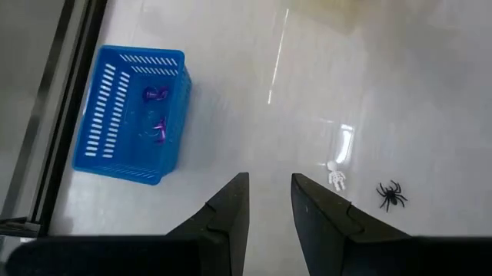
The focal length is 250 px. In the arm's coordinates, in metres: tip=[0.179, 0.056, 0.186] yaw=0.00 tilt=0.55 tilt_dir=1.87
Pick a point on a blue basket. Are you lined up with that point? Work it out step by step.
Blue basket: pixel (131, 113)
Going straight down, the gripper lands at: (286, 184)
Gap right in the image: about -0.206 m
Gap up in the image: about 0.095 m
Image right, in the arm's axes = (cos(yaw), sin(yaw)) = (cos(0.00), sin(0.00)) = (1.000, 0.000)
Image up, in the arm's axes = (-sin(yaw), cos(yaw)) = (0.000, 1.000)
Move = gap right * image right + gap up * image up = -0.206 * (1.000, 0.000) + 0.095 * (0.000, 1.000) = (-0.206, 0.095) m
Target = tip + move = (0.179, 0.056) + (-0.206, 0.095) = (-0.027, 0.151) m
Distance to move = sqrt((-0.206)^2 + 0.095^2) = 0.227 m
Lined up (within 0.02 m)? 0.227 >= 0.02, so no
